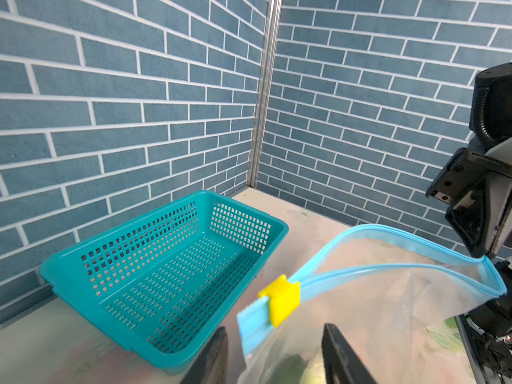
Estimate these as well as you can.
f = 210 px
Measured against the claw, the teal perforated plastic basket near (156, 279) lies left.
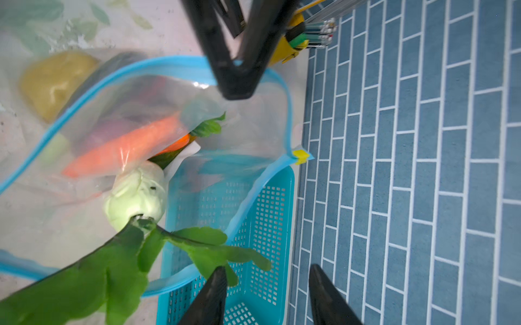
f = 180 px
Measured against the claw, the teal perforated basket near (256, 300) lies left.
